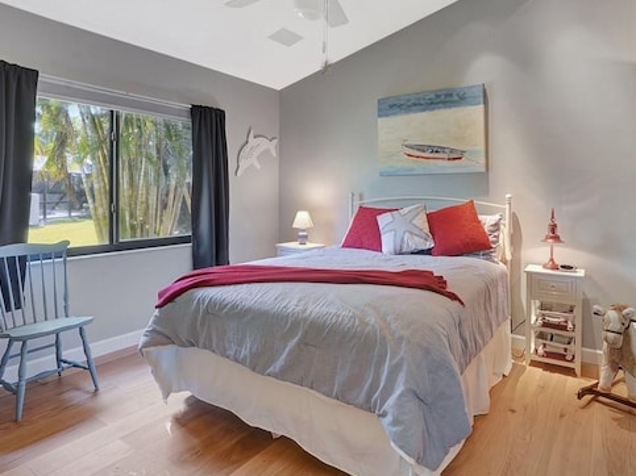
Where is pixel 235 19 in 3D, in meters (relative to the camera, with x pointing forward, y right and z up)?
(3.29, -0.66, 1.77)

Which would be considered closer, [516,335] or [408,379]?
[408,379]

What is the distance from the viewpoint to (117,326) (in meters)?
3.43

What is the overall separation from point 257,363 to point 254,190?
2840 mm

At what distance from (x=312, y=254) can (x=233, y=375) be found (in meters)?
1.29

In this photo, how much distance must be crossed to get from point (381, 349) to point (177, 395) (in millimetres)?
1657

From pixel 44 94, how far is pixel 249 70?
6.05 ft

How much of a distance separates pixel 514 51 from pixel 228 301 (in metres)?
2.96

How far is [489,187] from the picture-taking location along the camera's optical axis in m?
3.37

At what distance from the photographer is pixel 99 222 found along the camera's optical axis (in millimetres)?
3412

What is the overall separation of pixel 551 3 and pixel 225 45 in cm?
267

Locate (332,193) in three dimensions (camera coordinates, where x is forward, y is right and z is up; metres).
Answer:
(4.37, 0.16, 0.48)

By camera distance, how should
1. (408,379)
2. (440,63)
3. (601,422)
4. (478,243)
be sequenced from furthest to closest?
(440,63)
(478,243)
(601,422)
(408,379)

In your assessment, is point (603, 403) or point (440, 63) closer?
point (603, 403)

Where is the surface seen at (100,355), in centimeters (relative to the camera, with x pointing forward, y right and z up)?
(330, -171, -93)

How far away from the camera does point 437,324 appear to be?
1.66 meters

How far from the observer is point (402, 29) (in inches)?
149

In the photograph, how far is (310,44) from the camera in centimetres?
385

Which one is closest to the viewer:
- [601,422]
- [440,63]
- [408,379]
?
[408,379]

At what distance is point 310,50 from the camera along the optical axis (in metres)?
3.97

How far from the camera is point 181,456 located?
6.49ft

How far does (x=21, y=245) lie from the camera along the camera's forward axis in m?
2.68
